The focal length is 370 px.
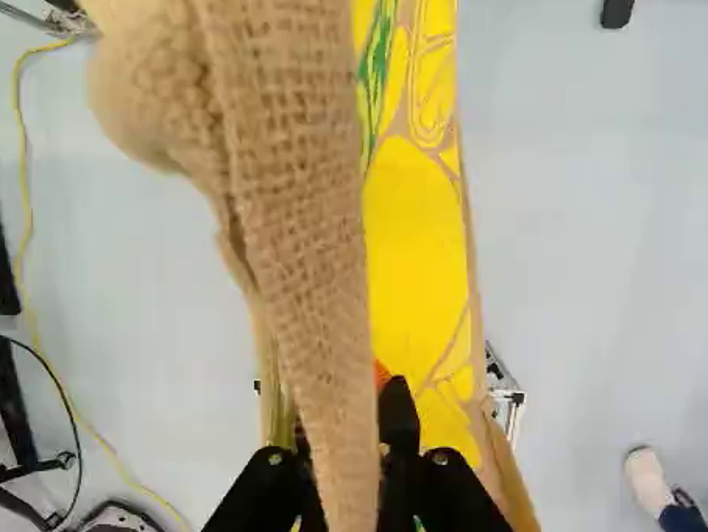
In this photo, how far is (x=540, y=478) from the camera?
1.31 metres

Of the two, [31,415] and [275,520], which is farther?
[31,415]

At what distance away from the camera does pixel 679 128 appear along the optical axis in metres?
1.07

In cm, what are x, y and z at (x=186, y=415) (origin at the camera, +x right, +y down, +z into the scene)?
(-63.2, 56.1, 135.4)

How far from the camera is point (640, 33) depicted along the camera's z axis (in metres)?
1.03

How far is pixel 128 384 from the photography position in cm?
134.7

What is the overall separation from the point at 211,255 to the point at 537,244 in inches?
40.57

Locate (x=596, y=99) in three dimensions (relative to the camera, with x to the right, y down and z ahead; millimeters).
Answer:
(666, -458, 1069)

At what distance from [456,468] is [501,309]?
3.861 ft

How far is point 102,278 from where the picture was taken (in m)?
1.28

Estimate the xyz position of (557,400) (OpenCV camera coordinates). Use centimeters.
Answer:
(69.4, 46.0, 124.7)

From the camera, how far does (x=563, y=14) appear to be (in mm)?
1034

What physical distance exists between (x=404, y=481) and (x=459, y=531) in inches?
0.81

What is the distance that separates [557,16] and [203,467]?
1863 millimetres

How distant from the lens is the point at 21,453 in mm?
1410

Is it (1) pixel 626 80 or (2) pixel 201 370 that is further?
(2) pixel 201 370

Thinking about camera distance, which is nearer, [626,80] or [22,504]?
[626,80]

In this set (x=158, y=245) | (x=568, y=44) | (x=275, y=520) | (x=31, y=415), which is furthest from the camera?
(x=31, y=415)

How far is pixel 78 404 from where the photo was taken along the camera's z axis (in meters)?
1.38

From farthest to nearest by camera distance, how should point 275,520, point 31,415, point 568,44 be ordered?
point 31,415 → point 568,44 → point 275,520

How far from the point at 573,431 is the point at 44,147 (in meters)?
1.99

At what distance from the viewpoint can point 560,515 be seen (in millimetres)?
1336

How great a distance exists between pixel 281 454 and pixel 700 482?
73.44 inches
